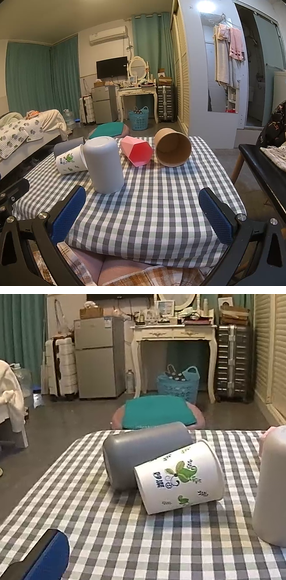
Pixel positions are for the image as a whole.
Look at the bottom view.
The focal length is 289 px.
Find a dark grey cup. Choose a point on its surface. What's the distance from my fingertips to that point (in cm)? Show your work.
Where the fingertips would meet: pixel (181, 527), depth ≈ 13.1 cm
Dark grey cup: pixel (142, 457), depth ≈ 31.9 cm
Forward = object depth − fingertip depth = 31.9 − 13.1 = 18.8 cm
Right of the fingertips ≈ -4.4 cm
Down from the fingertips ≈ -2.9 cm
Straight-line distance = √(forward² + right² + down²) = √(18.8² + (-4.4)² + (-2.9)²) = 19.5 cm
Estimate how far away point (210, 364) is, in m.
2.42
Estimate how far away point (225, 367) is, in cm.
243.6
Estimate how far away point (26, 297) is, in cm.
265.4
